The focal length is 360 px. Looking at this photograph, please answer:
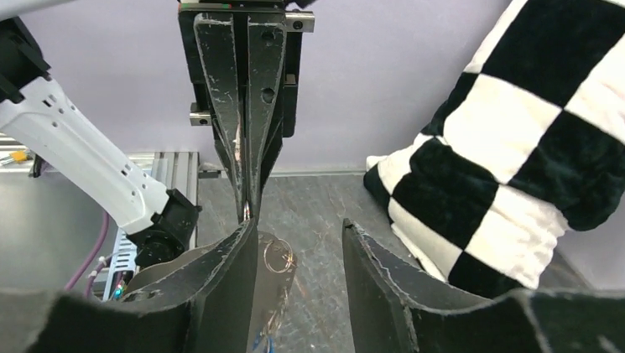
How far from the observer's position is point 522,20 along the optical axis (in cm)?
59.4

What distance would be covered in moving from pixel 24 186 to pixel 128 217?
14.27 inches

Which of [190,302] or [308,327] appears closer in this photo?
[190,302]

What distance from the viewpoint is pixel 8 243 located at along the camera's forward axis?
549 millimetres

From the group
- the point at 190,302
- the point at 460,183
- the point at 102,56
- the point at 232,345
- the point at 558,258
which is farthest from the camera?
the point at 558,258

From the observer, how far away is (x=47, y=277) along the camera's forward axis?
1.701 feet

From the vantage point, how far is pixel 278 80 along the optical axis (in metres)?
0.22

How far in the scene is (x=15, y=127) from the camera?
35.1 cm

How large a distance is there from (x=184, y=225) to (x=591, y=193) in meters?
0.58

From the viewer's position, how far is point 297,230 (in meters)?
0.67

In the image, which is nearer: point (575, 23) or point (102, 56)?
point (575, 23)

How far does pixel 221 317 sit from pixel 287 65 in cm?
20.3

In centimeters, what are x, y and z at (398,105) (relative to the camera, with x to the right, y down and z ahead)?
(19.2, -16.0, 82.3)

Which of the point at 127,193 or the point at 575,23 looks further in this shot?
the point at 575,23

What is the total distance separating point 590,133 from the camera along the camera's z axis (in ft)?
1.70

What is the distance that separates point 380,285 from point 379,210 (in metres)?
0.68

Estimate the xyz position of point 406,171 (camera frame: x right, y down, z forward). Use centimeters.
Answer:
(16.6, -0.9, 64.6)

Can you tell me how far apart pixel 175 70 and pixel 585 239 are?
2.758 feet

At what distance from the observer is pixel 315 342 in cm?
51.2

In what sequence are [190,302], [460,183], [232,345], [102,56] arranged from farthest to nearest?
[102,56] → [460,183] → [232,345] → [190,302]

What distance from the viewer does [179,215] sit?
480mm

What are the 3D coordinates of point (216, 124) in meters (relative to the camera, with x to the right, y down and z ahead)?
(-0.065, -0.035, 0.245)

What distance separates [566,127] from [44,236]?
2.674 feet
